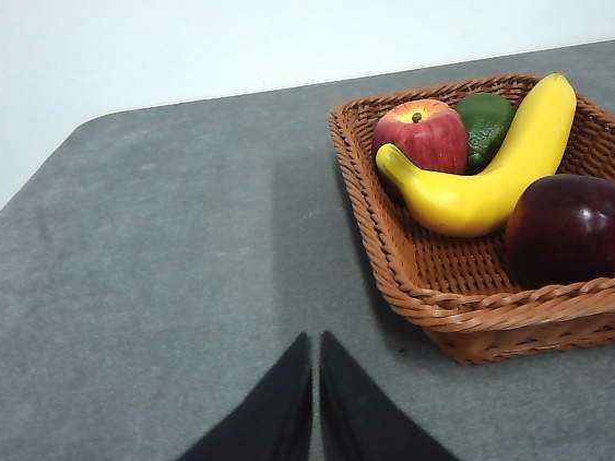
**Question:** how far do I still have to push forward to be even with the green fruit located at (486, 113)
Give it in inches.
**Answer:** 11.1 inches

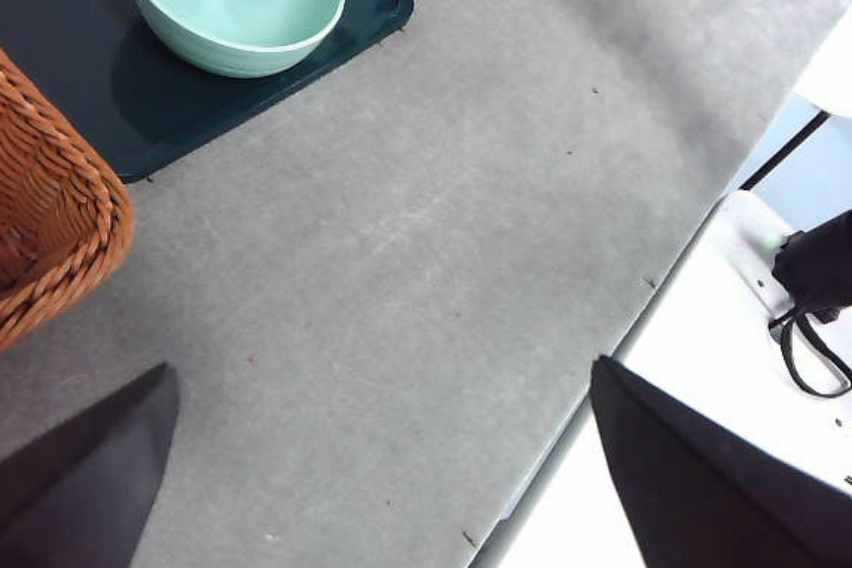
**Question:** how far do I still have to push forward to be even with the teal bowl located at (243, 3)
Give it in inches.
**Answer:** 13.5 inches

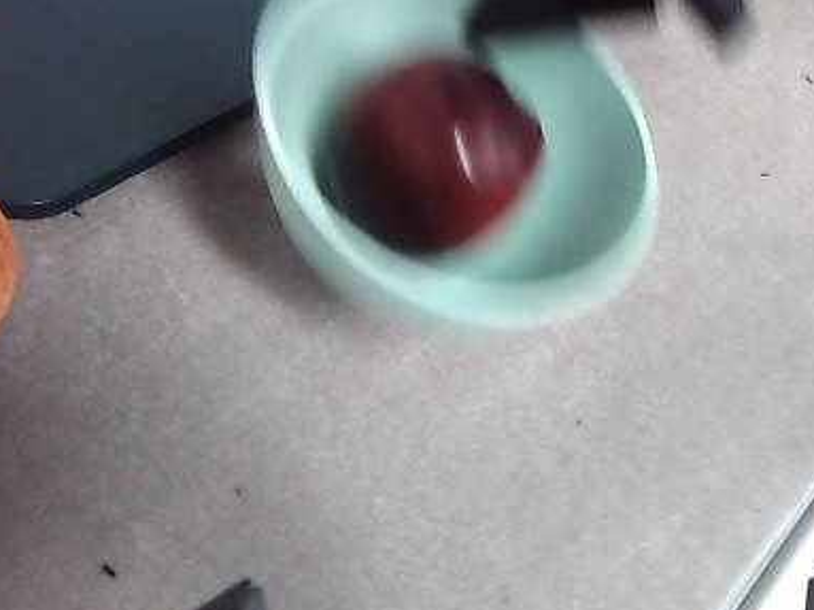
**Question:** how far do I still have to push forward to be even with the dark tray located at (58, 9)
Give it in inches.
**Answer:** 10.4 inches

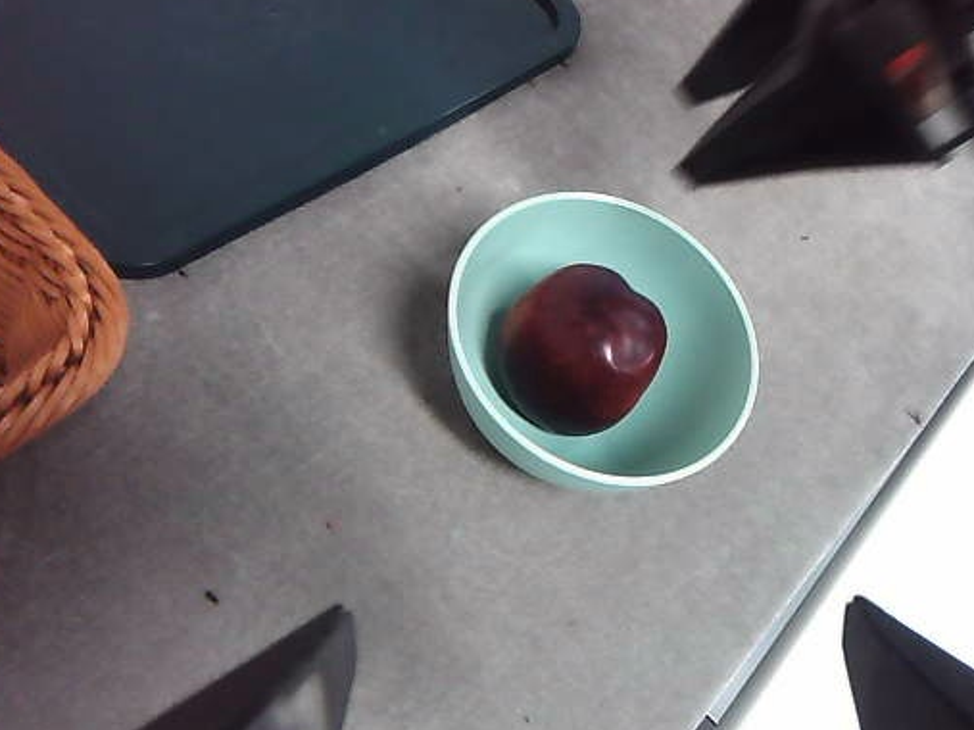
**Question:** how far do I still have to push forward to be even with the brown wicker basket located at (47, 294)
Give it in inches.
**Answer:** 5.6 inches

